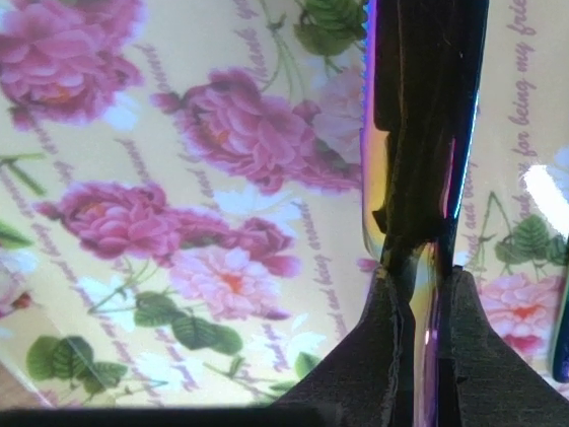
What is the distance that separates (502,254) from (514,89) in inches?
2.15

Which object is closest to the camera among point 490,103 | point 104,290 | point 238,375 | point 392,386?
point 392,386

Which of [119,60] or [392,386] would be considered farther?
[119,60]

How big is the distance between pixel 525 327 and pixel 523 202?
5.4 centimetres

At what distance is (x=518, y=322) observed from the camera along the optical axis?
20.1 centimetres

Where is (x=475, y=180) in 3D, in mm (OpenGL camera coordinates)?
(49, 9, -165)

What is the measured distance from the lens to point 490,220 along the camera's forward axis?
174 mm

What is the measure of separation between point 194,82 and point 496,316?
4.51 inches

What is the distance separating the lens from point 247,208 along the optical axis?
0.18 m

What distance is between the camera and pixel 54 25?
15.6 centimetres

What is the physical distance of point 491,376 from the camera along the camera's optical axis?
83 millimetres

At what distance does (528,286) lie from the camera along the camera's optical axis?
0.19m

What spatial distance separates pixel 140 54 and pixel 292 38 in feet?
0.11

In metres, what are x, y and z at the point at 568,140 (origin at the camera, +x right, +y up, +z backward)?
(0.070, 0.018, -0.153)

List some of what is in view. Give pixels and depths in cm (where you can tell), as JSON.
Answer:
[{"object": "slim iridescent utensil", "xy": [427, 13]}, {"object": "floral mat", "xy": [80, 59], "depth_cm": 16.0}]

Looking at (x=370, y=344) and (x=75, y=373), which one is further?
(x=75, y=373)

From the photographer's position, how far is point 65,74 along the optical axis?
0.16 meters

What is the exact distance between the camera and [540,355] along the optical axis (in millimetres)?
211
